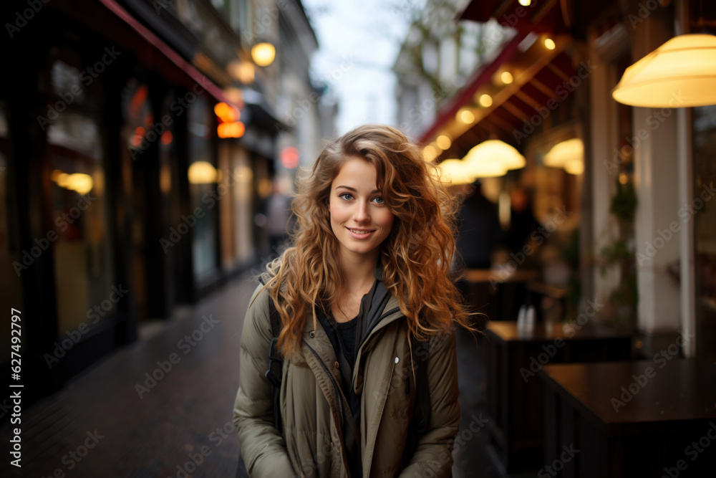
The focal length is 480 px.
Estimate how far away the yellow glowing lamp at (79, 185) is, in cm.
568.4
